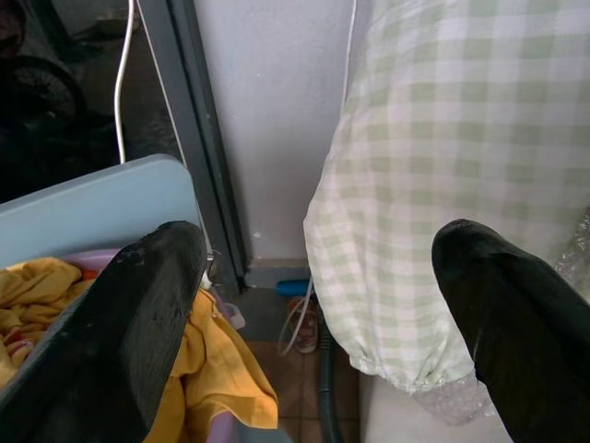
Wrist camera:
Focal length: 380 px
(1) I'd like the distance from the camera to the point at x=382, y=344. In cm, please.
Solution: 30.7 centimetres
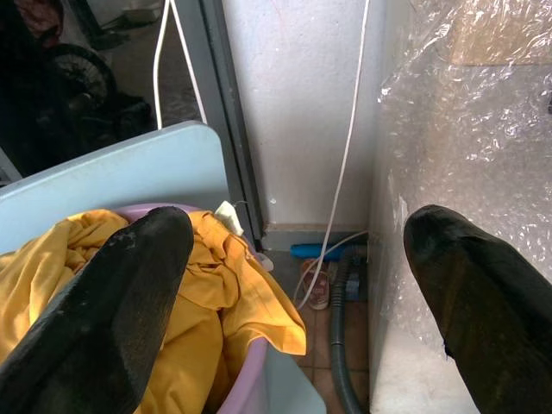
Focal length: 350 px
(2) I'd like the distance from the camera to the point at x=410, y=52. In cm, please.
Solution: 23.4 centimetres
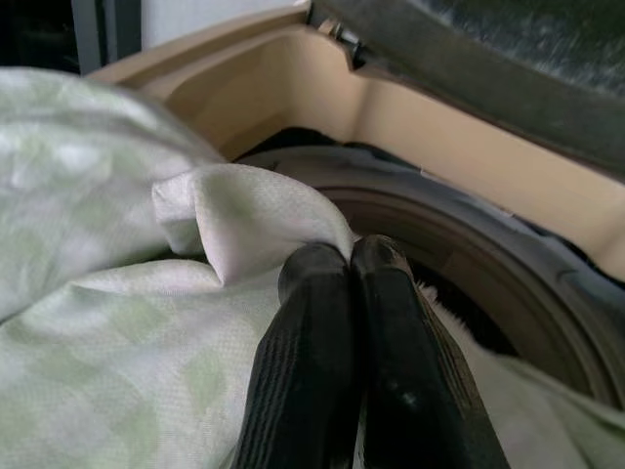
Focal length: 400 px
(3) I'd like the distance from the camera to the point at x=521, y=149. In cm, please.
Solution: 36.0 centimetres
